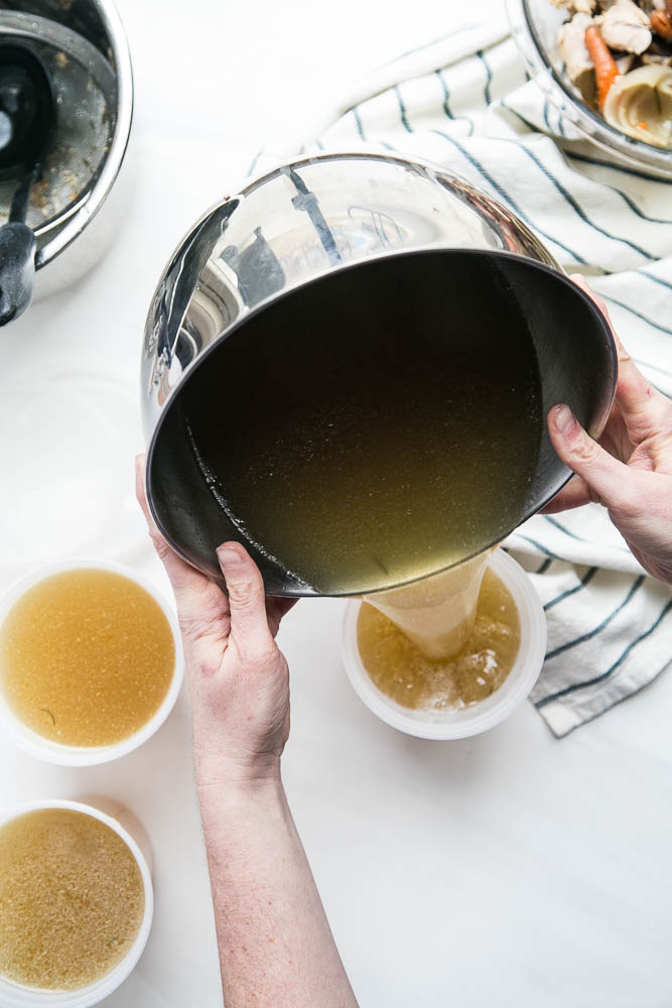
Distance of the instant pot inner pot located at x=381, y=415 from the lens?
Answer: Roughly 745 millimeters from the viewpoint.
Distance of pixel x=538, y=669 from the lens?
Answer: Roughly 873 millimeters from the viewpoint.
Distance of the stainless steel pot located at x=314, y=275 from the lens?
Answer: Roughly 602 millimeters from the viewpoint.
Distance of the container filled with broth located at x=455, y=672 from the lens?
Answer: Roughly 908 millimeters from the viewpoint.
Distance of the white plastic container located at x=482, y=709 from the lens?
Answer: Roughly 880 millimeters from the viewpoint.
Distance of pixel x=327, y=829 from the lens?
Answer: Roughly 917 millimeters from the viewpoint.
